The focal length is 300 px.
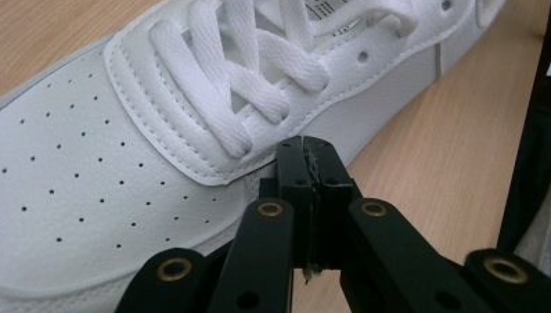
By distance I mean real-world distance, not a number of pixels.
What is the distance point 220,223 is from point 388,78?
90 millimetres

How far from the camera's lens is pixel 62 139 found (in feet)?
0.340

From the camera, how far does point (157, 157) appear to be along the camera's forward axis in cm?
10.4

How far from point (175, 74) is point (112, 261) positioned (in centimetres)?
6.8

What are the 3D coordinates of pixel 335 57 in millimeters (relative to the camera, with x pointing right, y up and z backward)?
(22, 36, -108)

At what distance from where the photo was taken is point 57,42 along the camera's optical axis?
149mm

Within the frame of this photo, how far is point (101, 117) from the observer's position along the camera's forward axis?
0.103m

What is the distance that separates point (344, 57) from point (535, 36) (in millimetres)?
294

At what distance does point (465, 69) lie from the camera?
0.241m

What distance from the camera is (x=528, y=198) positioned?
220mm

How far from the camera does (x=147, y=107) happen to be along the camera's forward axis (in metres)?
0.102

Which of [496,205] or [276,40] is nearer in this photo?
[276,40]

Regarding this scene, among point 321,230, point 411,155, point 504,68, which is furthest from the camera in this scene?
point 504,68

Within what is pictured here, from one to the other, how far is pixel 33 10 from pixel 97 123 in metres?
0.098

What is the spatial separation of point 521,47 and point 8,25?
0.378 metres

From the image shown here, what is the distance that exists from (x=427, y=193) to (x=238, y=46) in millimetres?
154

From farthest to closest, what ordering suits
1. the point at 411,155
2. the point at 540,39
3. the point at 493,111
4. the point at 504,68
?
the point at 540,39, the point at 504,68, the point at 493,111, the point at 411,155

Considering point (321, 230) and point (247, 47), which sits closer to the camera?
point (321, 230)

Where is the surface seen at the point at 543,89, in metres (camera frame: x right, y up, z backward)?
(0.241, 0.060, -0.271)

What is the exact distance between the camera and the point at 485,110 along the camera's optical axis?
9.23 inches

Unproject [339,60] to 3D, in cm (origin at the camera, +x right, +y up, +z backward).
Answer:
(2.3, 3.5, -10.9)

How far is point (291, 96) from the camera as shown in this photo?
108mm

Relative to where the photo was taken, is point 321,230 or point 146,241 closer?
point 321,230
